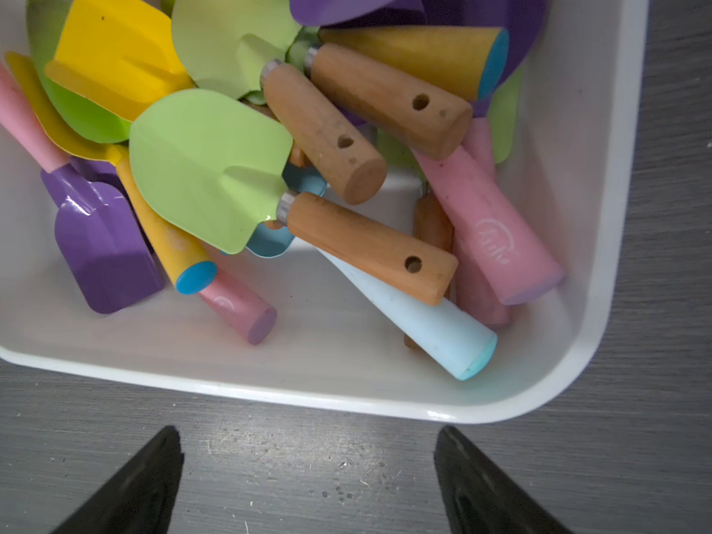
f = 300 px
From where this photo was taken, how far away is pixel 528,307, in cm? Its depth is about 15.2 cm.
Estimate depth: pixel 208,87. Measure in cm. The camera is 16.4 cm from pixel 208,87.
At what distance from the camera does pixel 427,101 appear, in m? 0.126 m or so.
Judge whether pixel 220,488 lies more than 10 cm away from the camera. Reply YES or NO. YES
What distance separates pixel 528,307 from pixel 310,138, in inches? 4.8 in or so.
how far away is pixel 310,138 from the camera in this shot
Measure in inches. It's 5.1 in away.
